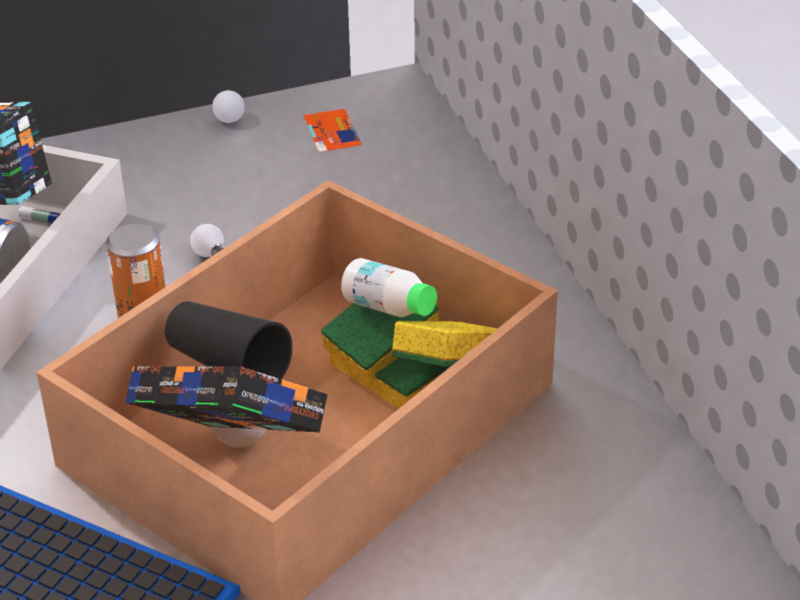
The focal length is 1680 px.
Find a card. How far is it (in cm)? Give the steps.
Pixel: (332, 130)
Edges: (311, 133), (352, 126)
Size in the image = √((352 - 311)² + (133 - 126)²) = 42 px
Real size ≈ 5.2 cm
Depth = focal length · real size / size in the image = 1680 · 5.2 / 42 = 208.0 cm
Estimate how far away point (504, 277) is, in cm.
165.2
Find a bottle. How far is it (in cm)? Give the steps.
Pixel: (387, 289)
Edges: (343, 276), (435, 303)
Size in the image = √((435 - 343)² + (303 - 276)²) = 96 px
Real size ≈ 9.9 cm
Depth = focal length · real size / size in the image = 1680 · 9.9 / 96 = 173.2 cm
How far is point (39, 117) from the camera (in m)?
2.454
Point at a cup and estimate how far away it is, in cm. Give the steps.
Pixel: (229, 339)
Edges: (165, 325), (291, 356)
Size in the image = √((291 - 165)² + (356 - 325)²) = 130 px
Real size ≈ 12.7 cm
Depth = focal length · real size / size in the image = 1680 · 12.7 / 130 = 164.1 cm
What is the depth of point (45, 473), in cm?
160.9
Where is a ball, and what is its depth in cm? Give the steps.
Pixel: (228, 106)
Edges: (217, 95), (239, 117)
Size in the image = √((239 - 217)² + (117 - 95)²) = 31 px
Real size ≈ 3.8 cm
Depth = focal length · real size / size in the image = 1680 · 3.8 / 31 = 205.9 cm
